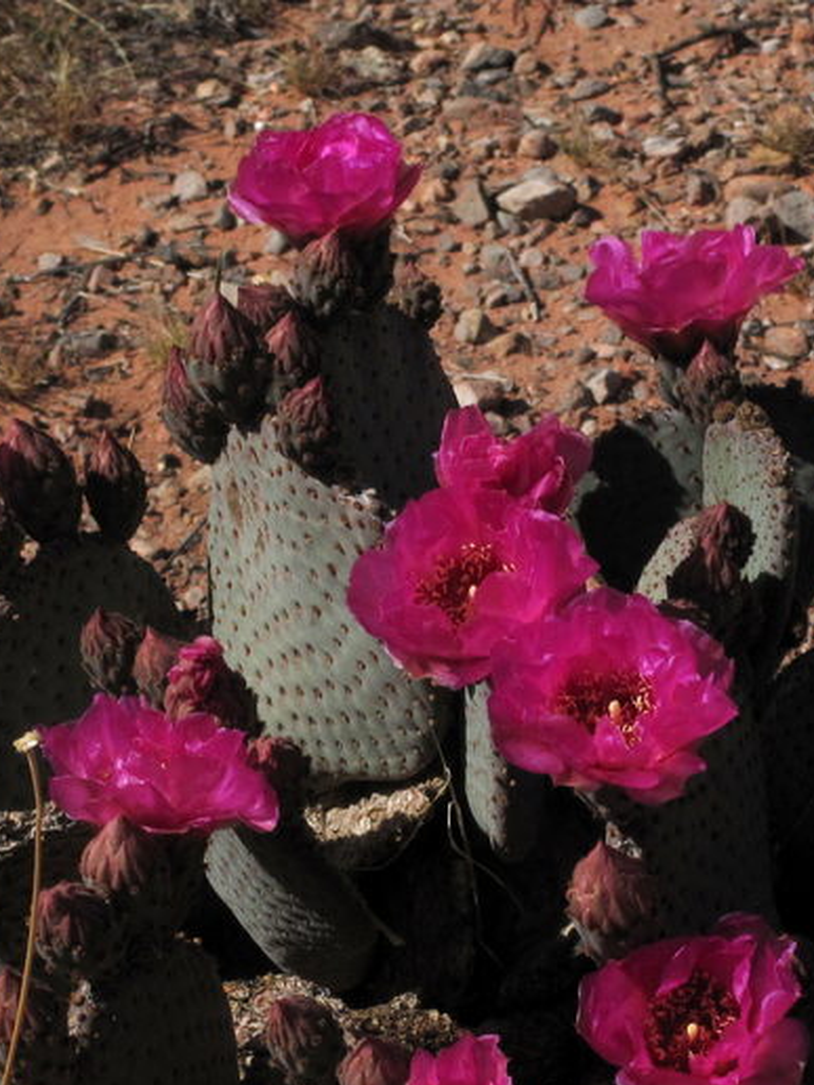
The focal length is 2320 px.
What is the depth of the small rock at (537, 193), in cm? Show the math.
Opposite edges: (494, 199), (577, 194)
True size ≈ 18.1 cm
Apparent size = √((577 − 494)² + (199 − 194)²) = 83 px
Distance = focal length × true size / apparent size = 2320 × 18.1 / 83 = 505.9 cm
